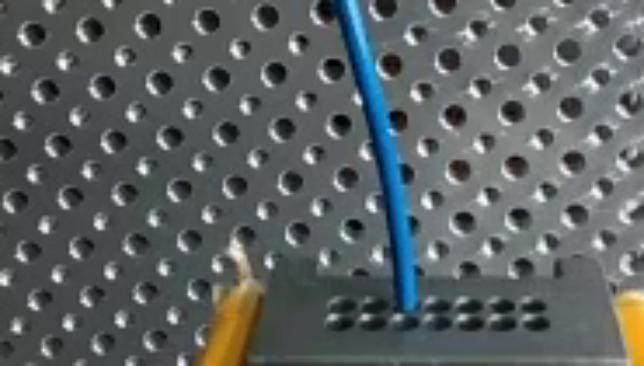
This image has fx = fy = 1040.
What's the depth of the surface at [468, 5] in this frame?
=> about 14 in
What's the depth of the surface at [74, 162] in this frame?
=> about 15 in
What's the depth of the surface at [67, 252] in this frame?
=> about 16 in
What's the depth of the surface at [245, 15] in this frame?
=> about 14 in
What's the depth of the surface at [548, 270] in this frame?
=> about 15 in
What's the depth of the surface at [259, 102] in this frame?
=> about 15 in
